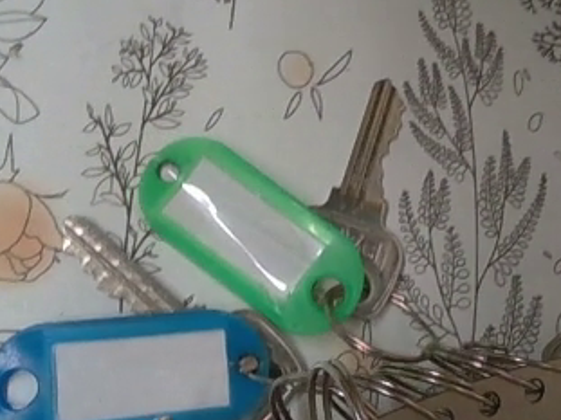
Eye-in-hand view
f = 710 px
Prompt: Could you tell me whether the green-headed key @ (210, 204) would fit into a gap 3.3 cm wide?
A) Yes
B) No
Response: A

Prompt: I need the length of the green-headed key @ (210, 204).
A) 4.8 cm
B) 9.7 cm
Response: A

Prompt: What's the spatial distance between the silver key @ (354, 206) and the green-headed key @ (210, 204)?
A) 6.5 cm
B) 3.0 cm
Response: B

